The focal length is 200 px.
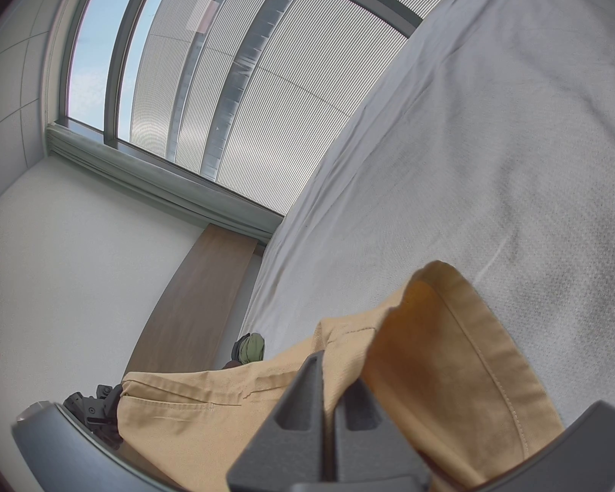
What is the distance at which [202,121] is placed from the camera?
1.060m

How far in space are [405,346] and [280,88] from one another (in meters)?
1.243

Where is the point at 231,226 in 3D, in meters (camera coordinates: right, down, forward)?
(-0.553, -0.138, 1.386)

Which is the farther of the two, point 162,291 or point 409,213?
point 162,291

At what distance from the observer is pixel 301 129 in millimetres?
1044

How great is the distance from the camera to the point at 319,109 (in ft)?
3.157

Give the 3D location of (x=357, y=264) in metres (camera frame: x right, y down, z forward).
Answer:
(0.060, 0.023, 0.233)

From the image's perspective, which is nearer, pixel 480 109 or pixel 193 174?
pixel 480 109

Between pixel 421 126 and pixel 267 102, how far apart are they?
106.2 cm

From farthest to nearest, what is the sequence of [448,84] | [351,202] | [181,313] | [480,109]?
1. [181,313]
2. [351,202]
3. [448,84]
4. [480,109]

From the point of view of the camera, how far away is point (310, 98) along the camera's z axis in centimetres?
92.9

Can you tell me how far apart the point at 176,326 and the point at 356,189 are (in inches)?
41.90

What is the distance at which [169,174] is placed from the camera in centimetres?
114.8

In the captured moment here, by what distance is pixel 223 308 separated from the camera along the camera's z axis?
1.051m

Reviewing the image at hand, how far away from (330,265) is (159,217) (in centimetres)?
155.4

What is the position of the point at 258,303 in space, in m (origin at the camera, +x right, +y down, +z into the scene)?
(-0.200, 0.230, 0.771)

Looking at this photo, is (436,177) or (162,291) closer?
(436,177)

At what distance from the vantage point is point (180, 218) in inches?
54.58

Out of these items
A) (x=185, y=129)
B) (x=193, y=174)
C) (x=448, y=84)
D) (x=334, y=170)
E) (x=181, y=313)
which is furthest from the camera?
(x=193, y=174)

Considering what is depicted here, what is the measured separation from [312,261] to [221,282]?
0.943 m

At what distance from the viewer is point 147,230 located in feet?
3.910

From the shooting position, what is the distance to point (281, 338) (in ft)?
1.255

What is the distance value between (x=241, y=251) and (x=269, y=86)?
1039 mm
